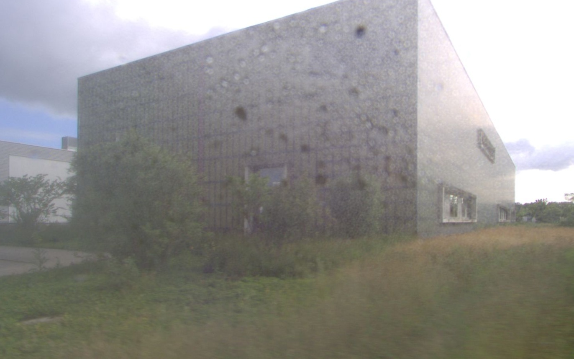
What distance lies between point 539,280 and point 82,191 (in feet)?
32.6

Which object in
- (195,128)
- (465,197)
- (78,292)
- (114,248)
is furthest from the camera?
(465,197)

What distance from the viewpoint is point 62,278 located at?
8.32m

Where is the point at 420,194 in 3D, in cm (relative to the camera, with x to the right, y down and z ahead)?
(533, 58, 1645)

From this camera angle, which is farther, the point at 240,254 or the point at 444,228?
the point at 444,228

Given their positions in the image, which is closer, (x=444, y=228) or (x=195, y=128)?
(x=444, y=228)

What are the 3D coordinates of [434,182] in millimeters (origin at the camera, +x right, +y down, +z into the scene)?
(6687, 133, 18631)

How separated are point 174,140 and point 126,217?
49.9 ft

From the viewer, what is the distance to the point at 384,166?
1692cm

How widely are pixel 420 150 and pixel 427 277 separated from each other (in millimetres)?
10314

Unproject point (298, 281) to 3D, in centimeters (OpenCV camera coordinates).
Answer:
(19, 171, 707)

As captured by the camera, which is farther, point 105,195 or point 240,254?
point 240,254

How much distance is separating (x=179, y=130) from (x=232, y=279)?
17136 millimetres

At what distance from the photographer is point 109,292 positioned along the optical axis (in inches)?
269

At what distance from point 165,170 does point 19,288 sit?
3398 millimetres

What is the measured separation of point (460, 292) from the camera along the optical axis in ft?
23.3

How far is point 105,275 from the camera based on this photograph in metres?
8.33

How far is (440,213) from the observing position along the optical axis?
19390 millimetres

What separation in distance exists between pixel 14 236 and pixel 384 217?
16.6 meters

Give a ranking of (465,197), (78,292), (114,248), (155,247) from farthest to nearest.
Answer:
(465,197), (155,247), (114,248), (78,292)

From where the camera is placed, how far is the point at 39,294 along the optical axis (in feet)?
22.2

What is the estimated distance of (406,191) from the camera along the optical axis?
53.6 ft

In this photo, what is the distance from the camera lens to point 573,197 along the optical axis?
205 ft
